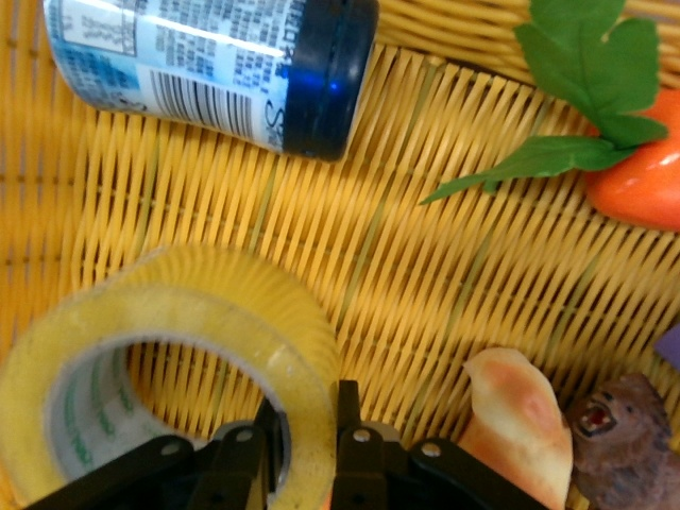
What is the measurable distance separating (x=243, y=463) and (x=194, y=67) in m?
0.10

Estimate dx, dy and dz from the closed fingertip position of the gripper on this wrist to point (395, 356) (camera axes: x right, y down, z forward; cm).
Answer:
(3.4, -1.6, 1.7)

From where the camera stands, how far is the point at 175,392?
0.620ft

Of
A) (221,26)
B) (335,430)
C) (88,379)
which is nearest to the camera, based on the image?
(221,26)

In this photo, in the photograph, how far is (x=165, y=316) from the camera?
11.5cm

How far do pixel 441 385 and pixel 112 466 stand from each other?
12.9cm

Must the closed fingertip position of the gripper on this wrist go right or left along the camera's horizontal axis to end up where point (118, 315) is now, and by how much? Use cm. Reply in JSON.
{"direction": "left", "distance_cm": 5.3}

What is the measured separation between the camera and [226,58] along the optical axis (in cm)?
10.2

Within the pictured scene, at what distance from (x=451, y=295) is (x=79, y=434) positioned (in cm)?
14.9

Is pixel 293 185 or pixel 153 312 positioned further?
pixel 293 185

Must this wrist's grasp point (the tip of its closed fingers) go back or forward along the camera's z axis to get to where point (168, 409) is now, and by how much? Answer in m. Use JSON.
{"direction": "forward", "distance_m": 0.028}

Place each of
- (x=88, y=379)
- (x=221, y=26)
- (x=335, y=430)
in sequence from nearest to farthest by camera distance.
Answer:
(x=221, y=26) → (x=335, y=430) → (x=88, y=379)

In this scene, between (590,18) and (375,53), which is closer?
(590,18)

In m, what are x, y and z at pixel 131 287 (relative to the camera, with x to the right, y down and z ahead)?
(-0.060, 0.009, 0.115)

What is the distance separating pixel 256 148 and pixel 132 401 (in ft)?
0.41

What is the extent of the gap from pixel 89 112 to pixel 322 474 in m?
0.15

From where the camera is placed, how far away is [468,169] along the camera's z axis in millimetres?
154

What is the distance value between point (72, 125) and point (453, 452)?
0.557 feet

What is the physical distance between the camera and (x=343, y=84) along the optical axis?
0.10 m

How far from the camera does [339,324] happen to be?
0.578 feet

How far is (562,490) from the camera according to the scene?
0.523 feet

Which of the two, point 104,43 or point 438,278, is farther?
point 438,278

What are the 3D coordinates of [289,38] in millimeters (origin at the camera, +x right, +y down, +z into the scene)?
(-13, -53, 99)

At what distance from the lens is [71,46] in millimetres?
100

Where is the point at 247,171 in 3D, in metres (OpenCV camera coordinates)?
(-0.037, -0.033, 0.158)

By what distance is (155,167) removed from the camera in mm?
161

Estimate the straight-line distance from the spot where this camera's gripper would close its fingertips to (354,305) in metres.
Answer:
0.04
